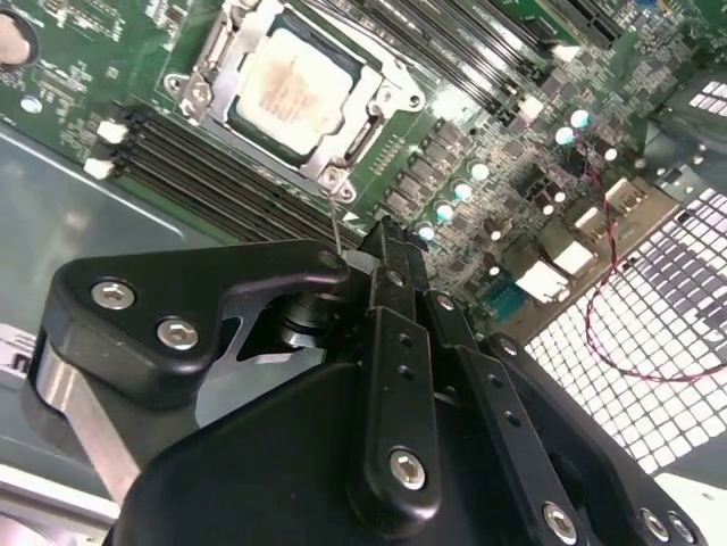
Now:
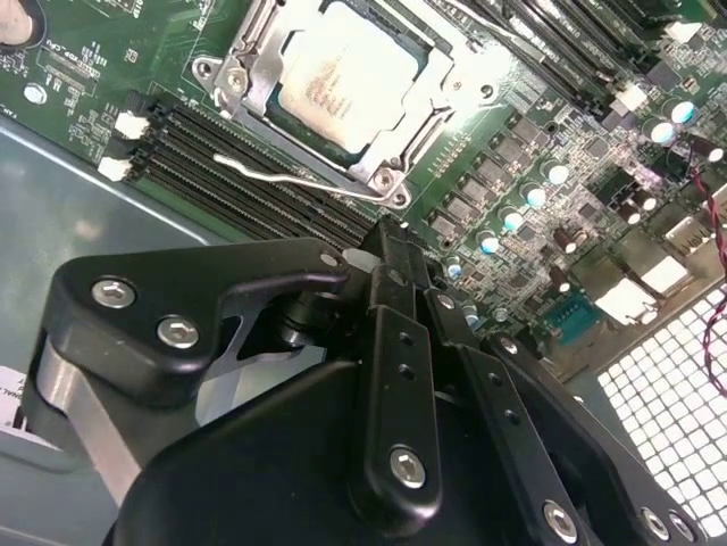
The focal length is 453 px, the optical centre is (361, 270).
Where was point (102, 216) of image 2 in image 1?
[89, 210]
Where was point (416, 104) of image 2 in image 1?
[354, 112]
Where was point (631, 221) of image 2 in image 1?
[545, 212]
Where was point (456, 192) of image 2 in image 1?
[395, 188]
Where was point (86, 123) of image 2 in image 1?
[75, 129]
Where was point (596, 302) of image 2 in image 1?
[517, 282]
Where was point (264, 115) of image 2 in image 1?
[225, 122]
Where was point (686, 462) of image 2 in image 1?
hidden
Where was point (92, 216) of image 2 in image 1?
[80, 210]
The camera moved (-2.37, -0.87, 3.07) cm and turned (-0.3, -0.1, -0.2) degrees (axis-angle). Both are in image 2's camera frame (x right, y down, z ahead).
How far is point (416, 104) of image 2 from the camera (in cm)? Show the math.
Match in image 1: (354, 112)
Lens distortion: small
With the camera's turn undone = (354, 112) rotated by (0.3, 0.1, 0.2) degrees = (355, 109)
Disparity in x = 355 - 416 = -61 px
Pixels from centre = 355 - 361 = -6 px
Depth = (focal length * move right - pixels from centre * move ahead) / disparity = (453 * (-2.37) - (-6) * 3.07) / (-61) = (-1073.61 - (-18.42)) / (-61) = -1055.19 / (-61) = 17.3 cm
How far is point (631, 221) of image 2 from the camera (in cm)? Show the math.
Match in image 1: (545, 212)
Lens distortion: small
With the camera's turn undone = (545, 212) rotated by (0.3, 0.1, 0.2) degrees = (546, 210)
Disparity in x = 546 - 631 = -85 px
Pixels from centre = 546 - 361 = 185 px
Depth = (focal length * move right - pixels from centre * move ahead) / disparity = (453 * (-2.37) - 185 * 3.07) / (-85) = (-1073.61 - 567.95) / (-85) = -1641.56 / (-85) = 19.3 cm
